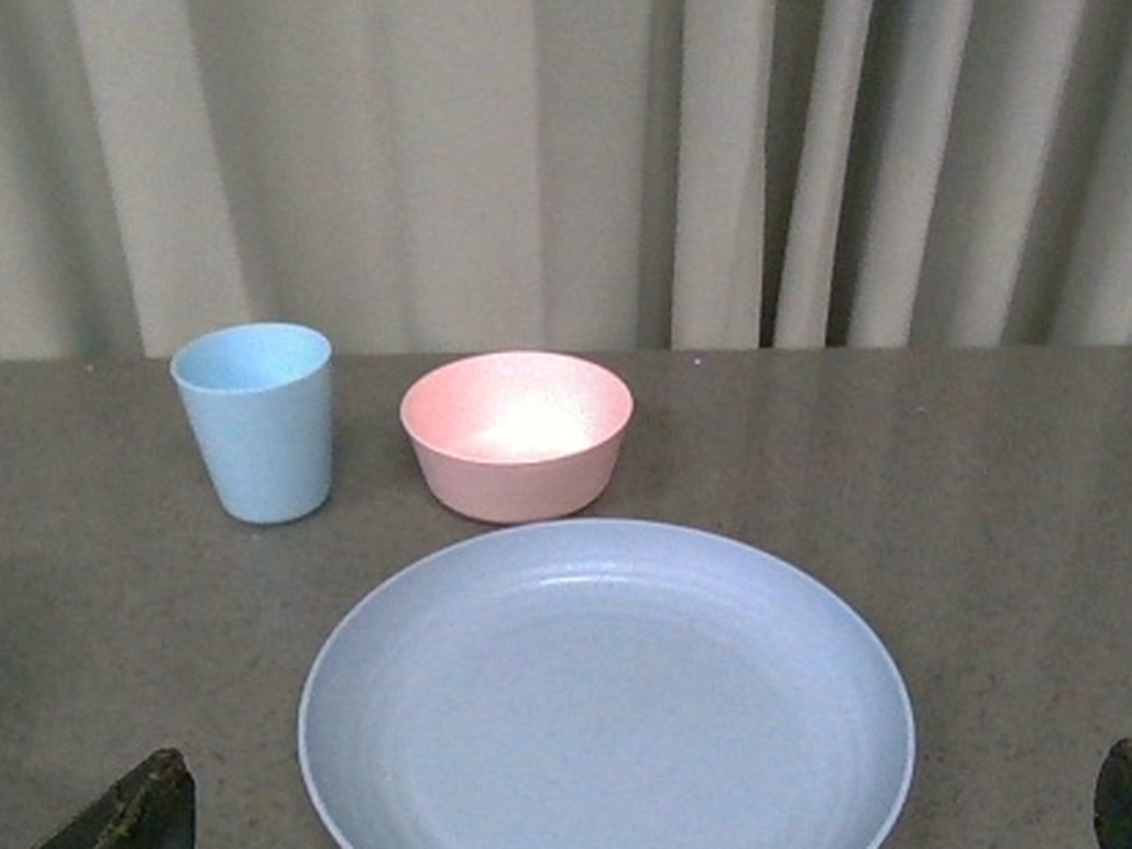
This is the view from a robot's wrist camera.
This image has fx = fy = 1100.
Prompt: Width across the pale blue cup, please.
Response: About 2.6 inches across.

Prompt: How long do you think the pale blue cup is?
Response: I make the pale blue cup about 4.0 inches.

